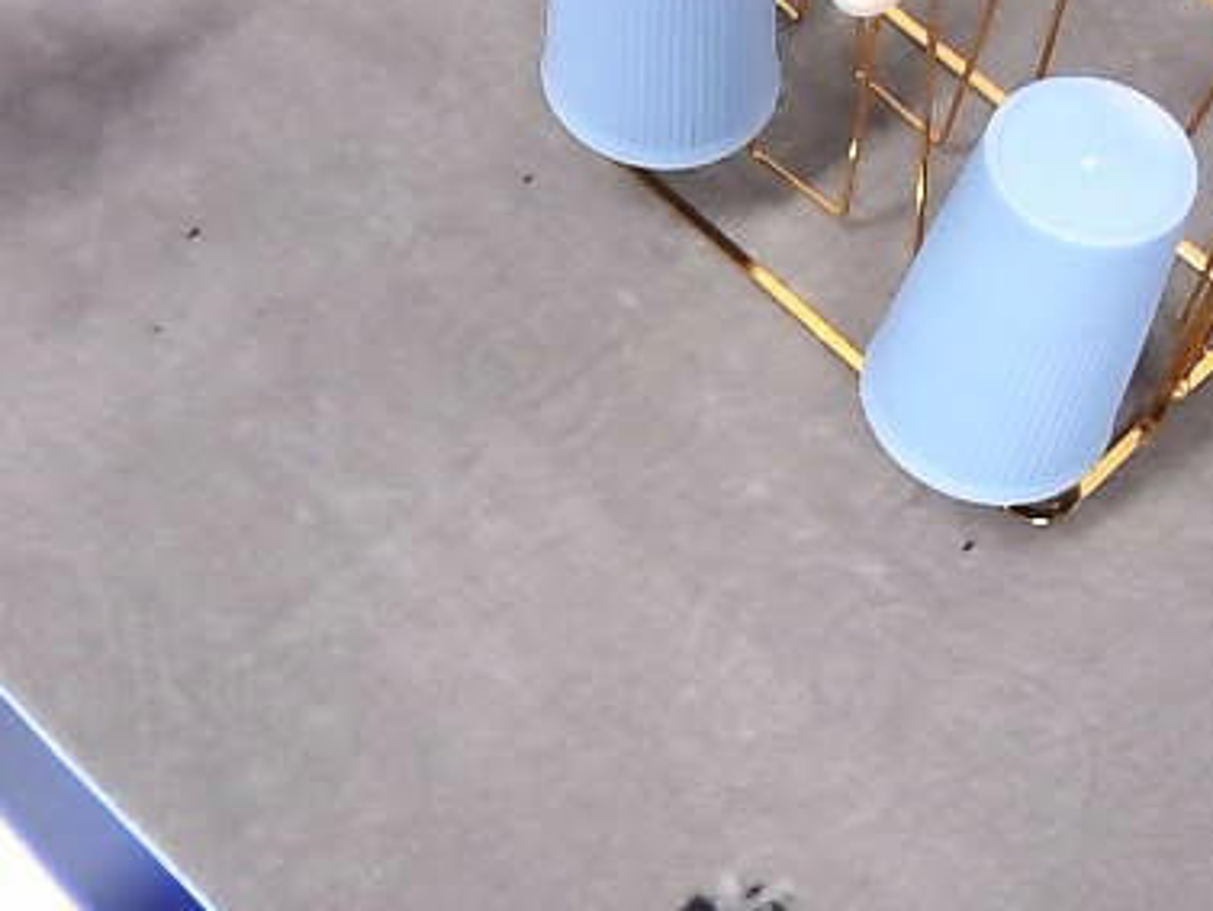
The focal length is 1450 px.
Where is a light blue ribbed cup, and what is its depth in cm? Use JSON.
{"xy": [1002, 355], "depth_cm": 39.7}
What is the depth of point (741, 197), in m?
0.542
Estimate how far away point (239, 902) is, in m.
0.437
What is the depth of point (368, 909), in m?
0.440
